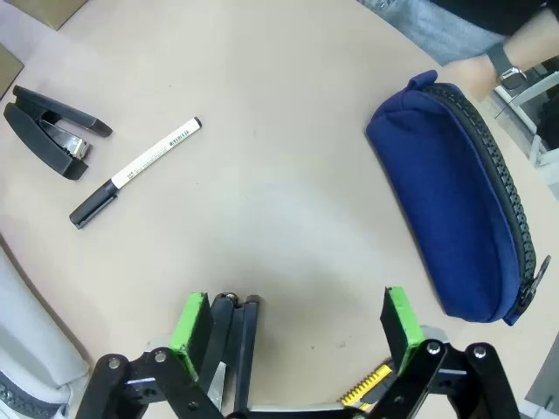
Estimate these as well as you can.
Operator: Work out how far the tan table at <289, 131> is from the navy zip pouch at <445, 193>. Report lengths in meters.
Robot: Around 0.142 m.
Operator: Is the navy zip pouch at <445, 193> in excess of 0.1 m from the lens? True or false?
Robot: True.
Operator: whether pixel <438, 354> is farther from the viewer than the tan table at <289, 131>
True or false?
Robot: False.
Operator: What is the depth value of pixel <70, 162>, in meters?
Robot: Around 0.218 m.
